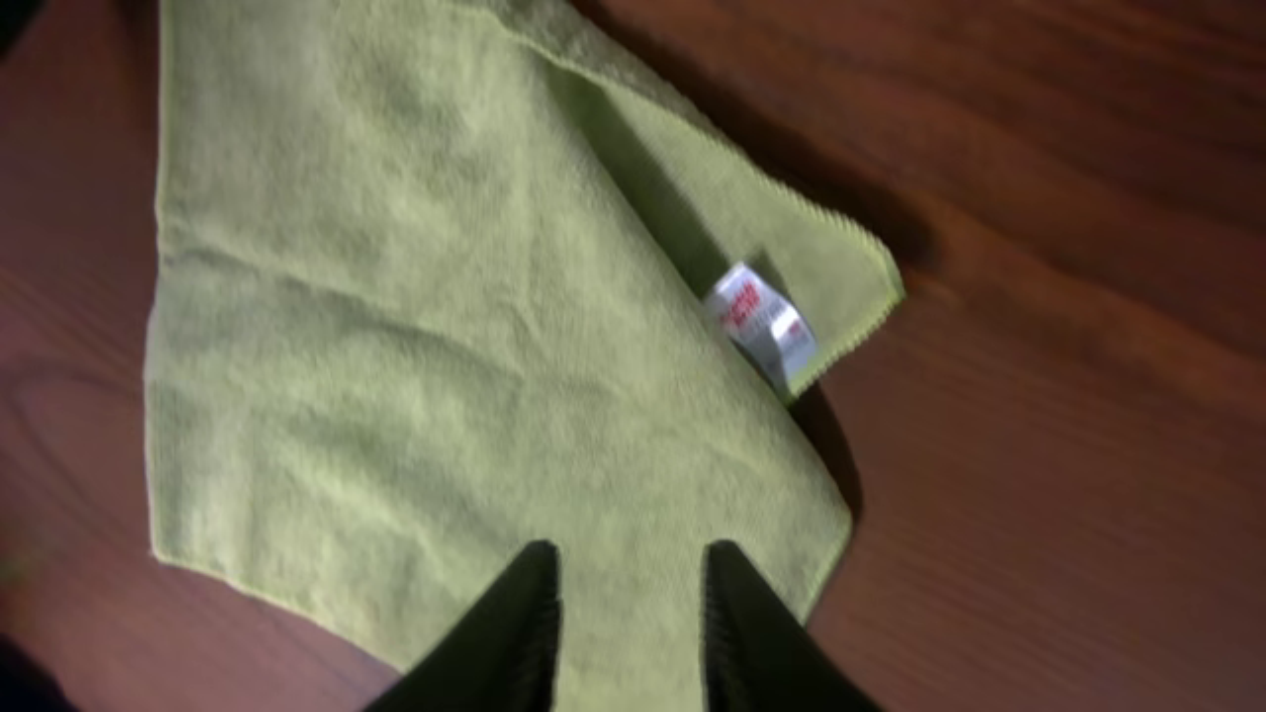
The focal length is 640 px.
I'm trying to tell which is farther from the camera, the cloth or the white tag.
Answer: the cloth
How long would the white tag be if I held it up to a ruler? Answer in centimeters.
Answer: 3.9 centimeters
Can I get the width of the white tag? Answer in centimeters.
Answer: 2.1 centimeters
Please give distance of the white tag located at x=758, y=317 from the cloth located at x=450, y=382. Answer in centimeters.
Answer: 11.8 centimeters
